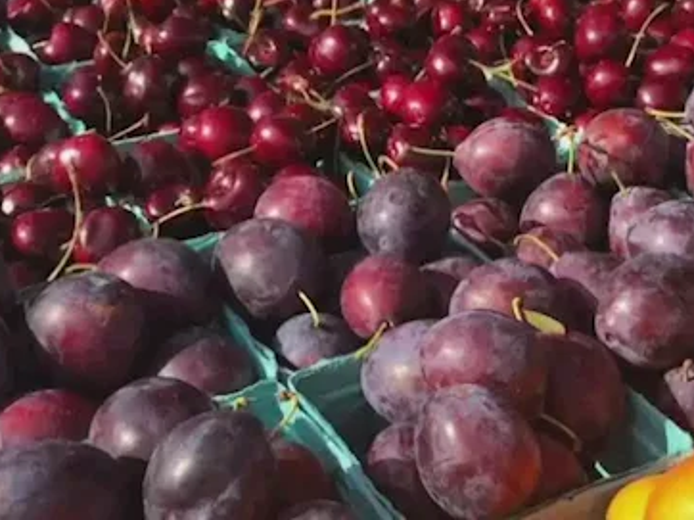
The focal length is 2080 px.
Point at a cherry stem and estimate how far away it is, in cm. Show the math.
Pixel: (77, 223)
Endpoints: (60, 275), (73, 165)
Span in pixels = √((73 - 60)² + (275 - 165)²) = 111 px
Actual span ≈ 4.4 cm
Depth = focal length · actual span / span in pixels = 2080 · 4.4 / 111 = 82.5 cm
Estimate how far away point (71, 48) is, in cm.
102.9
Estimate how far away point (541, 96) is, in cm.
98.0
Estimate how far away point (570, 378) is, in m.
0.705
